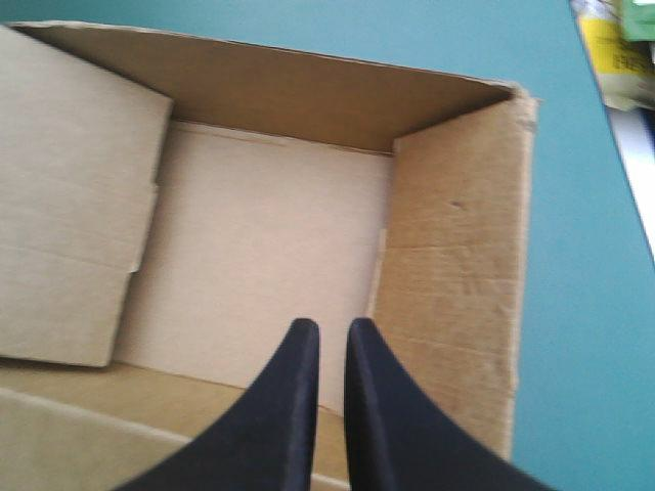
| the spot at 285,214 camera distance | 36 centimeters |
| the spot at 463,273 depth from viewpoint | 25 centimeters |
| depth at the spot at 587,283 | 33 centimeters |
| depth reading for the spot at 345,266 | 34 centimeters |
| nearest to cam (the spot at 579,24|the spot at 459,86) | The spot at 459,86 |
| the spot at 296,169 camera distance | 36 centimeters |
